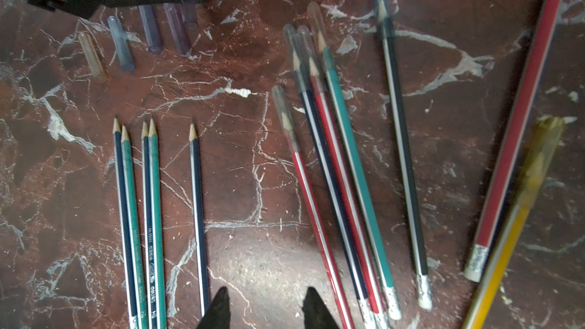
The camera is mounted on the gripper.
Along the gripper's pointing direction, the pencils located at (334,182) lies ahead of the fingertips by 68 millimeters.
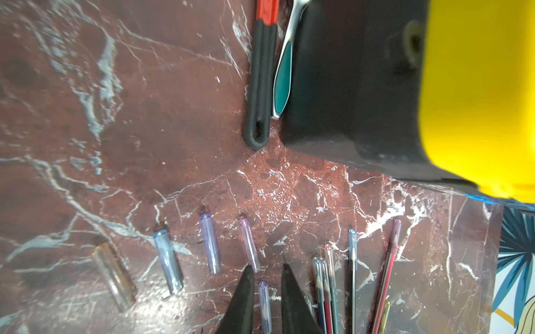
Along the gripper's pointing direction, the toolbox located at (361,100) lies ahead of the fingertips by 31 millimeters.
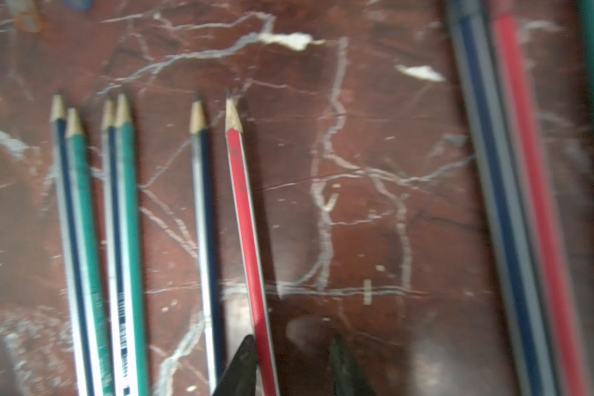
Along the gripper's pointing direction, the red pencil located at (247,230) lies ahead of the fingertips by 24 millimeters.
